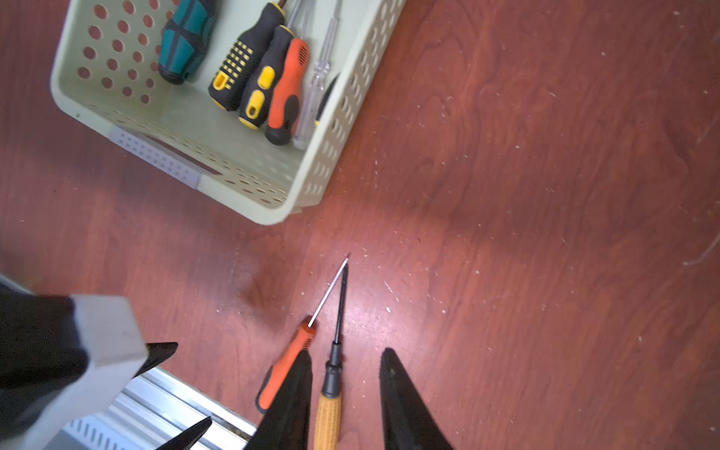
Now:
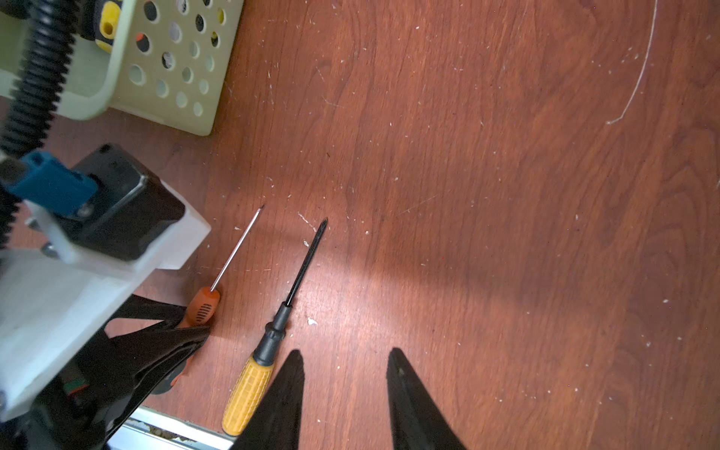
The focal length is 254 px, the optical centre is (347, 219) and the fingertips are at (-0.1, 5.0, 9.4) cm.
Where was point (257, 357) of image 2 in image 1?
[324, 391]
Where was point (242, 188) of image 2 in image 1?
[338, 252]
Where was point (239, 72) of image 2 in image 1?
[350, 155]
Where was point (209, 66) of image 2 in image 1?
[333, 157]
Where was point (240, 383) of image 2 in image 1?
[318, 415]
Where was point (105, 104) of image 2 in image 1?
[287, 213]
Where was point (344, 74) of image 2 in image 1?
[443, 174]
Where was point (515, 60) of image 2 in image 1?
[605, 192]
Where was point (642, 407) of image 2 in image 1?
out of view
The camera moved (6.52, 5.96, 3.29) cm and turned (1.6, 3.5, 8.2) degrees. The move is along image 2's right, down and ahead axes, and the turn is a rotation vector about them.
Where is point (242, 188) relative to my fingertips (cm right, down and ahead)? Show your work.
Match in image 1: (338, 252)
Lens distortion: small
Without the rotation = (338, 252) rotated by (-1.6, -3.5, -8.2) degrees = (328, 261)
Shift in x = 328 - 242 = 86 px
Pixels from centre = 328 - 347 = -19 px
Depth = (focal length * move right - pixels from centre * move ahead) / shift = (254 * 6.52 - (-19) * 3.29) / 86 = (1656.08 - (-62.51)) / 86 = 1718.59 / 86 = 20.0 cm
Right of the camera = (x - centre x) * depth / focal length = (242 - 347) * 20.0 / 254 = -8.3 cm
Down from the camera = (y - centre y) * depth / focal length = (188 - 219) * 20.0 / 254 = -2.4 cm
From the fingertips = (right, down, depth) - fingertips = (-8.3, -2.4, 20.0) - (-0.1, 5.0, 9.4) = (-8.2, -7.4, 10.6) cm
If I closed now, would that point be between the fingertips? no
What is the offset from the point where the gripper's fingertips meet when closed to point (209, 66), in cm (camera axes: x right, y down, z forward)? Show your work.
Match in image 1: (333, 157)
Lens distortion: small
Without the rotation = (333, 157) rotated by (-1.6, -3.5, -8.2) degrees = (309, 168)
Shift in y = 168 - 66 = 102 px
Pixels from centre = 168 - 219 = -51 px
Depth = (focal length * move down - pixels from centre * move ahead) / shift = (254 * 5.96 - (-51) * 3.29) / 102 = (1513.84 - (-167.79)) / 102 = 1681.63 / 102 = 16.5 cm
Right of the camera ~ -8.9 cm
Down from the camera ~ -9.3 cm
From the fingertips = (right, down, depth) - fingertips = (-8.9, -9.3, 16.5) - (-0.1, 5.0, 9.4) = (-8.8, -14.3, 7.1) cm
If I closed now, would that point be between the fingertips? no
